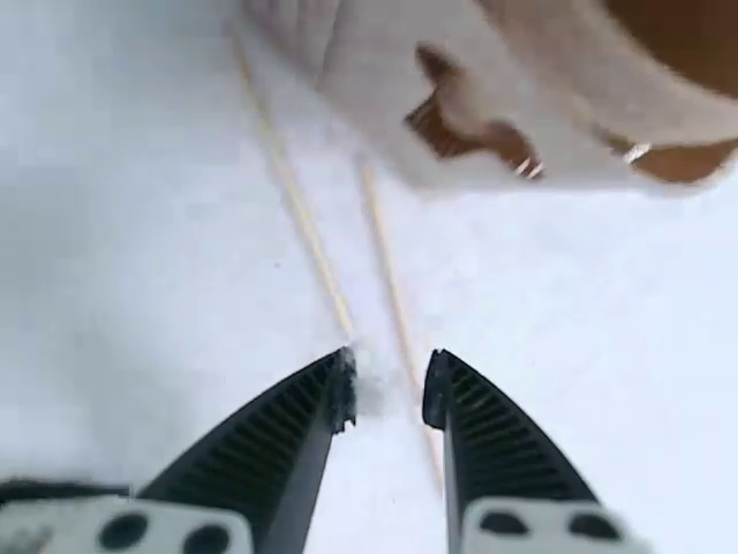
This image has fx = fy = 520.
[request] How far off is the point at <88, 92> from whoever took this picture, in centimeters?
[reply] 23.5 cm
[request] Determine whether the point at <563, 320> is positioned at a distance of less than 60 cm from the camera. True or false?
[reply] True
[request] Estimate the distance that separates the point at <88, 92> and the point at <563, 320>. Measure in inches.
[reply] 10.3 in
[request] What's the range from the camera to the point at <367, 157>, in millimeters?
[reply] 261 mm
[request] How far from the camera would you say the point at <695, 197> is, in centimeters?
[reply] 29.9 cm
